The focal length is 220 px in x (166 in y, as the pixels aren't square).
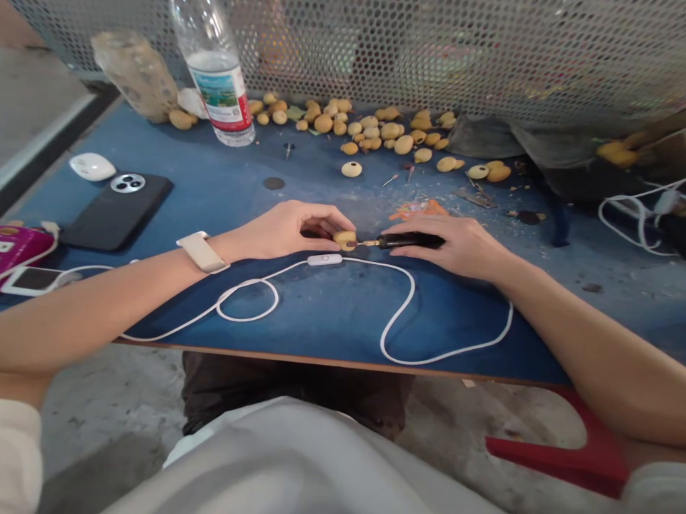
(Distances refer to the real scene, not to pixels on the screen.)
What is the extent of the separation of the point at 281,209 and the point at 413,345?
251 millimetres

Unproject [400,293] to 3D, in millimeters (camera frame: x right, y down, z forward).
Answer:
(69, 60, 293)

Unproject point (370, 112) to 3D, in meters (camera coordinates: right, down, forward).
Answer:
(0.048, -0.368, 0.448)

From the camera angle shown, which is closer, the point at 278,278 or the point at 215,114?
the point at 278,278

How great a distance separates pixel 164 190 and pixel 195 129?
18.8cm

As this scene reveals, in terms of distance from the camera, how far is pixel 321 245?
268 mm

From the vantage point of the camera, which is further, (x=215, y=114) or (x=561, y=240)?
(x=561, y=240)

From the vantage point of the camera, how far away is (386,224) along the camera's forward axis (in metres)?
0.340

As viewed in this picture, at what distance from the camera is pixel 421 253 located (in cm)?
29.1

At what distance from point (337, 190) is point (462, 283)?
0.248 meters

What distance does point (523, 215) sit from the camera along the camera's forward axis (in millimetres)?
397

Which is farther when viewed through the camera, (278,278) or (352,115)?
(352,115)

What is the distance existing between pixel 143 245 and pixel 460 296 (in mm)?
420

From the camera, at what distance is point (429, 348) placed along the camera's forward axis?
27.0 cm

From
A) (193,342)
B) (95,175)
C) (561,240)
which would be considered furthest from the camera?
(561,240)

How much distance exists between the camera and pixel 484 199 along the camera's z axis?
0.400 m

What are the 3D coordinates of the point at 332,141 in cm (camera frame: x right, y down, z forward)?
(-2.2, -27.1, 40.1)

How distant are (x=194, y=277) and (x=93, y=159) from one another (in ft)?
0.978

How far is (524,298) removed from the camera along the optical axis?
0.895ft

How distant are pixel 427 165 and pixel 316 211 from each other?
27.9cm

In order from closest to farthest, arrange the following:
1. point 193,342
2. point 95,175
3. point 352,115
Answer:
point 193,342 < point 95,175 < point 352,115

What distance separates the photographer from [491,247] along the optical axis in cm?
26.4

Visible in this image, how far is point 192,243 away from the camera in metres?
0.203
